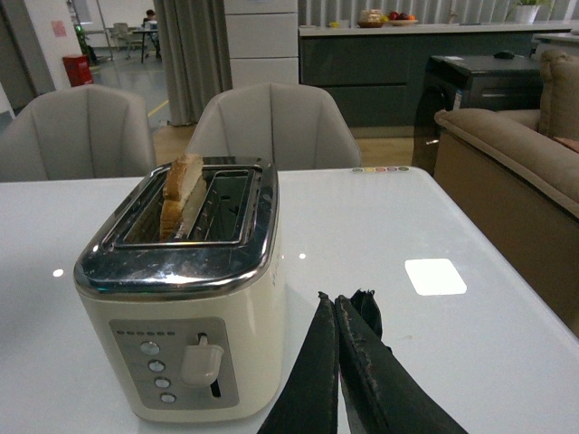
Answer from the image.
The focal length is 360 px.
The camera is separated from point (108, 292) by 24.3 cm.
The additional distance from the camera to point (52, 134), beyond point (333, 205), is 30.4 cm.
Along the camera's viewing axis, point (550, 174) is 108.4 cm out.
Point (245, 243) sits 28.1 cm from the camera.
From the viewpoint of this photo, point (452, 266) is 55.5 cm away.
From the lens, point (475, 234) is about 62.8 cm away.
